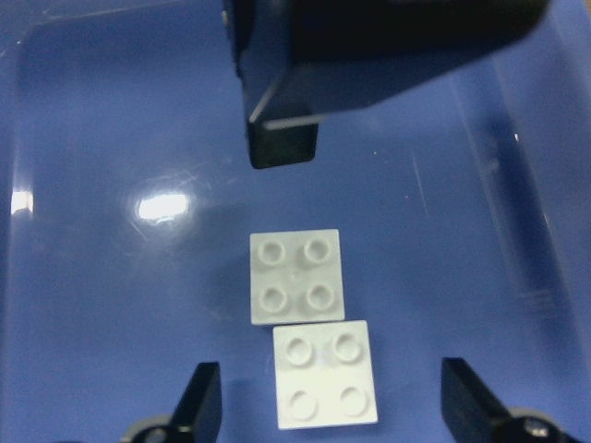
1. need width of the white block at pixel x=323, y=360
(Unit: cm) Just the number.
3
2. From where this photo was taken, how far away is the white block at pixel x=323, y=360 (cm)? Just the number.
14
